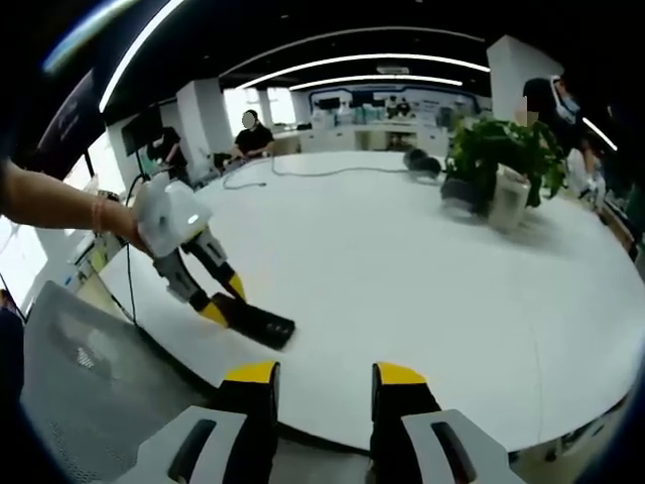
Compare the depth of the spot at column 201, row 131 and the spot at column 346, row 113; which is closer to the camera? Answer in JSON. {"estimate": "spot at column 201, row 131"}
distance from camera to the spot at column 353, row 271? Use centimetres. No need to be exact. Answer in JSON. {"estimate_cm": 32}
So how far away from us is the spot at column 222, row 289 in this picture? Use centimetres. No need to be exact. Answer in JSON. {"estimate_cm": 33}
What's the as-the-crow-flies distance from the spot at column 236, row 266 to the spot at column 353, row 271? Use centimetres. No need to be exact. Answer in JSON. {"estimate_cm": 21}
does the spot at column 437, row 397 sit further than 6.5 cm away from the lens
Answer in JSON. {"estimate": true}
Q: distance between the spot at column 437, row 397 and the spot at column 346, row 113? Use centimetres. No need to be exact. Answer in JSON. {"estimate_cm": 556}
